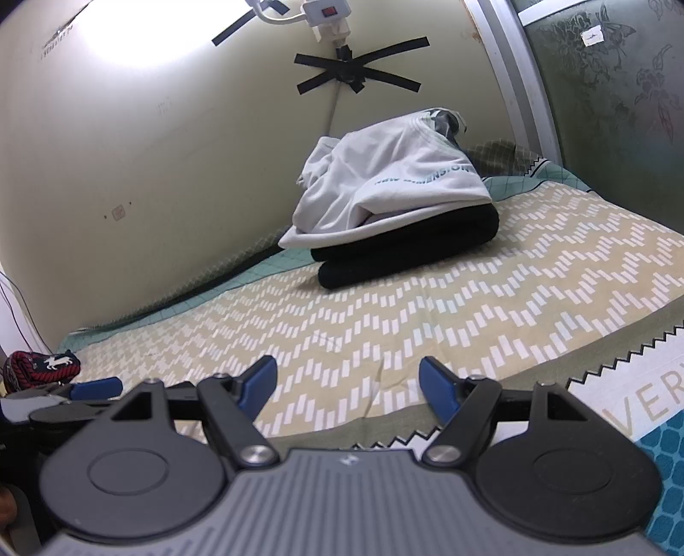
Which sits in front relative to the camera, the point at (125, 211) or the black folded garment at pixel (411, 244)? the black folded garment at pixel (411, 244)
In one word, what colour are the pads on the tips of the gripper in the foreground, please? Blue
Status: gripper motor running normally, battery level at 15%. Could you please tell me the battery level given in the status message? The battery level is 15%.
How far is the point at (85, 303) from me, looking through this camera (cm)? 56.2 cm
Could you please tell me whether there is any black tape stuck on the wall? Yes, there is.
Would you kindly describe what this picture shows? A gripper's jaws are in front of a patterned surface with a pile of folded cloth on it, next to a pale wall with a power socket and strips of tape.
